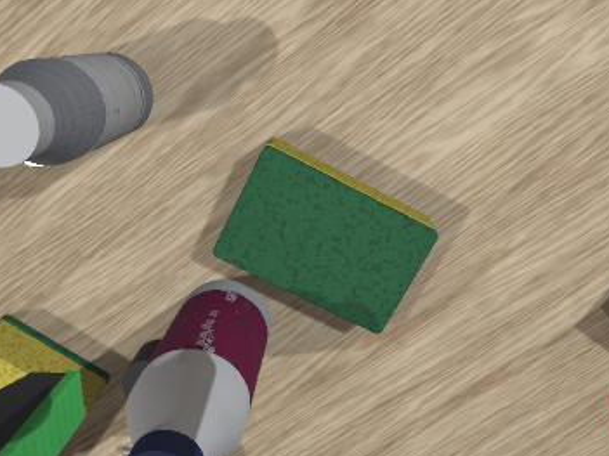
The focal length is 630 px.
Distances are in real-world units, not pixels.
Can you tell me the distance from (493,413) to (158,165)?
24.9 centimetres

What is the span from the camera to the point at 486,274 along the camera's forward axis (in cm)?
35.8

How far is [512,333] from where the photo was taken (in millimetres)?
368

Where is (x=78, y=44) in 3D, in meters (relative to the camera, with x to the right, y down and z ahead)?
(-0.117, -0.096, 0.334)

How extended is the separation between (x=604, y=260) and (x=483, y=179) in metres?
0.09

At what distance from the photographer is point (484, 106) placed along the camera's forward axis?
0.33m

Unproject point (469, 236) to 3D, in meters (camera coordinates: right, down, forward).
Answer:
(0.093, 0.005, 0.352)

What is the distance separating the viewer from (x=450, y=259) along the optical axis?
0.36m

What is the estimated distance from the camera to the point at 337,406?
0.39 meters

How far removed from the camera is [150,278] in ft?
1.22

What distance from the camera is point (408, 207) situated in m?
0.34

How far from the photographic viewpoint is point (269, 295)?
0.37 metres

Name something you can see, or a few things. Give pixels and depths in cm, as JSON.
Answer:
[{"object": "bottle", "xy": [193, 396], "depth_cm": 26.6}, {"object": "sponge", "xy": [325, 236], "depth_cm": 32.4}]
